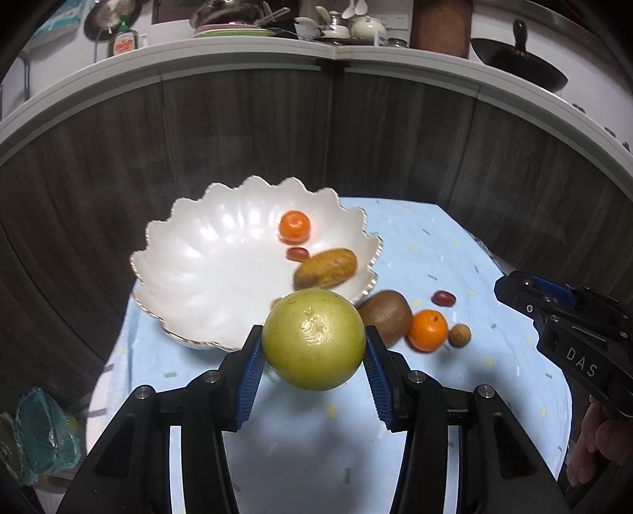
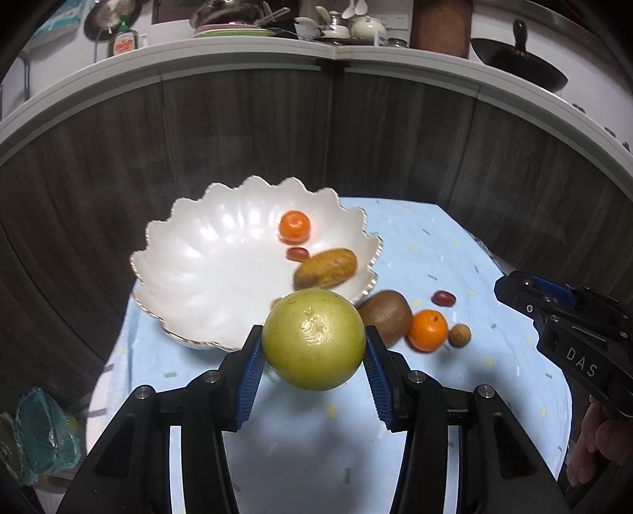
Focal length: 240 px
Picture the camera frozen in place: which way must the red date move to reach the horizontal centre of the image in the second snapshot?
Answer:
left
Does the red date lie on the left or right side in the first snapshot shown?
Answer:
right
